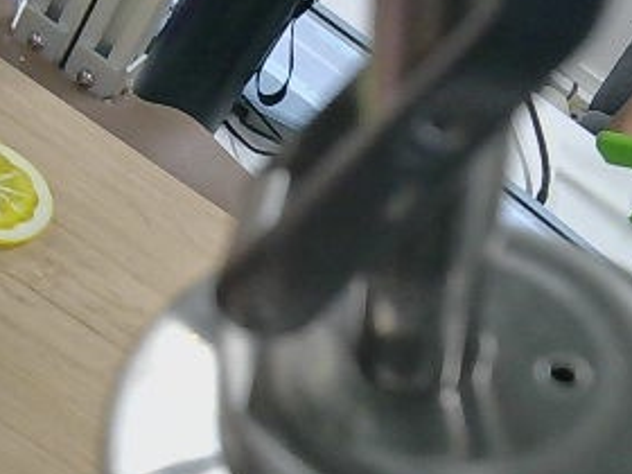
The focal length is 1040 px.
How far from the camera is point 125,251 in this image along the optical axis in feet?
1.58

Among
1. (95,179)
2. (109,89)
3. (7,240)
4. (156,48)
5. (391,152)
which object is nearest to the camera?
(391,152)

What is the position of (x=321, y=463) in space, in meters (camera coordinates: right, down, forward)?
(0.001, 0.024, 0.111)

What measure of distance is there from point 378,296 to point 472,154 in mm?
20

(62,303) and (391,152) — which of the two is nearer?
(391,152)

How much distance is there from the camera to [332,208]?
0.11 m

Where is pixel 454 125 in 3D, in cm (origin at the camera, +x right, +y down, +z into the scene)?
(1.3, -1.1, 9.9)

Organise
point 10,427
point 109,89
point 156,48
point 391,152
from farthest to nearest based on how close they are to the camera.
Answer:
1. point 156,48
2. point 109,89
3. point 10,427
4. point 391,152

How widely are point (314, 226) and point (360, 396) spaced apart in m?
0.02

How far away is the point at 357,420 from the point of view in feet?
0.38

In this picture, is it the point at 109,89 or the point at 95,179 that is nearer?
the point at 95,179

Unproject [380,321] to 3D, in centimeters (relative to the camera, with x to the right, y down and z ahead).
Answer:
(0.7, 0.9, 11.4)

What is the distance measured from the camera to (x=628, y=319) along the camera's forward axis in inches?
5.12

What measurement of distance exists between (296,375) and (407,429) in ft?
0.05

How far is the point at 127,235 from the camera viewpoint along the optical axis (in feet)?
1.61

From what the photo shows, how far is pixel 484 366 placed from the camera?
122mm

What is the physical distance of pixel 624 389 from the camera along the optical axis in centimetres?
12.1

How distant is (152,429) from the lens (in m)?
0.12

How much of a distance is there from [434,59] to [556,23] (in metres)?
0.01

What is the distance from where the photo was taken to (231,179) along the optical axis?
23.16 inches

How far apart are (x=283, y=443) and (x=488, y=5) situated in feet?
0.17

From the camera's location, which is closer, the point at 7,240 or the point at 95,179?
the point at 7,240

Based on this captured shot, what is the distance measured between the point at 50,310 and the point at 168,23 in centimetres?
33.9
